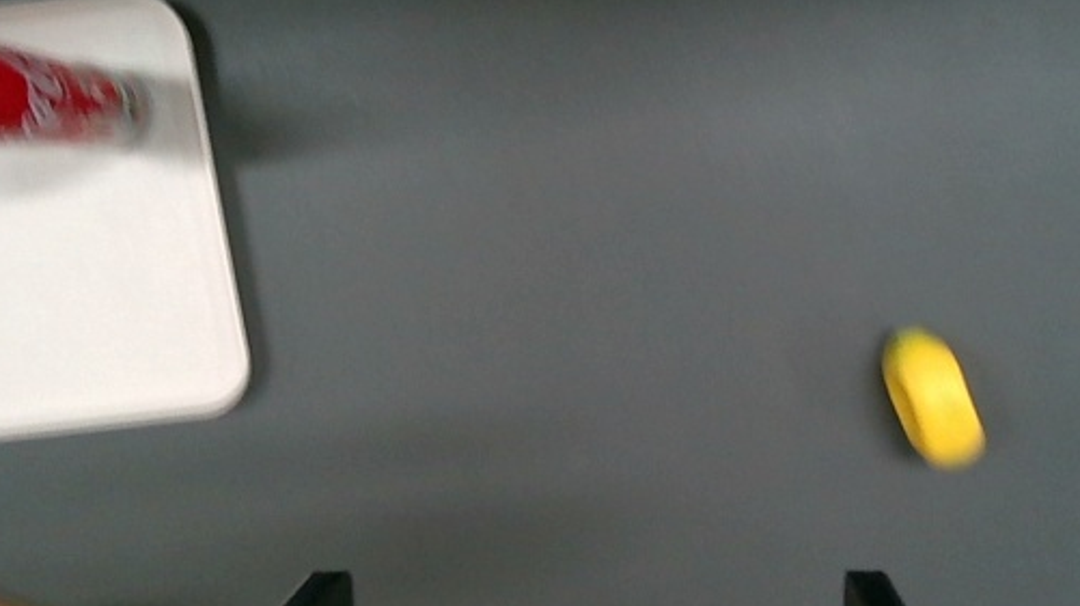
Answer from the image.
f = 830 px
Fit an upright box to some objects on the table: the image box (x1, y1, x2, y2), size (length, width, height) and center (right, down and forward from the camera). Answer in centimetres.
yellow computer mouse: [882, 328, 985, 468]; [9.0, 4.5, 5.5]; [24.3, 5.9, 50.5] cm

